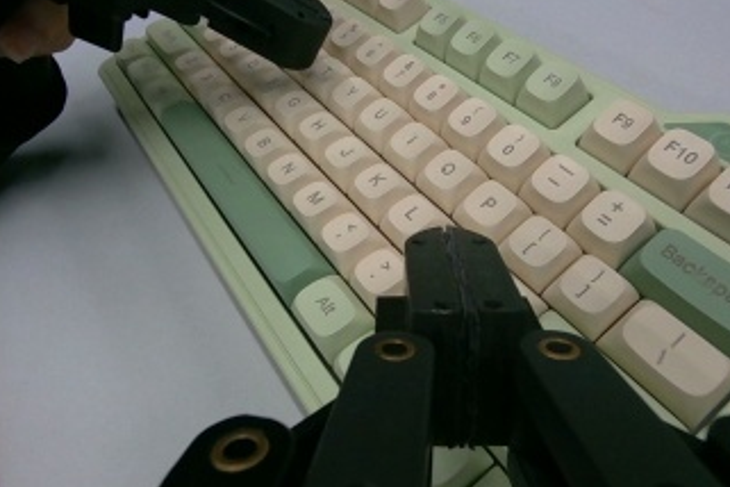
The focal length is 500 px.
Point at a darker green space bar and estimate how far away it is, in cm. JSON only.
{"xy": [289, 260], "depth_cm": 15.0}
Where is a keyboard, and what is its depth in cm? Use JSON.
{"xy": [687, 242], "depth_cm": 12.2}
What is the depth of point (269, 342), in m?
0.141
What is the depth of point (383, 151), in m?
0.171
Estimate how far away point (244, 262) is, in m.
0.157
